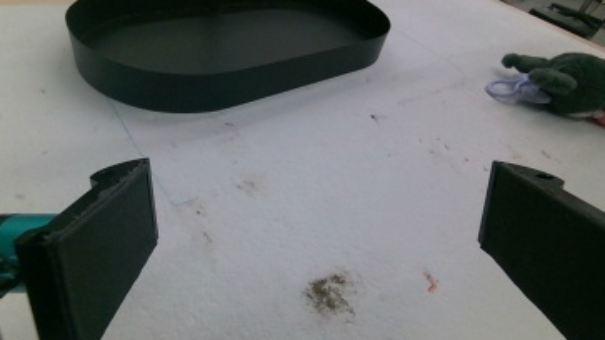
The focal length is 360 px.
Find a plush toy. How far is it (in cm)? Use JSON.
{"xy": [572, 82], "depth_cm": 32.4}
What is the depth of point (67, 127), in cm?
21.8
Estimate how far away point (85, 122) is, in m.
0.23
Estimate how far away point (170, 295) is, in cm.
15.5
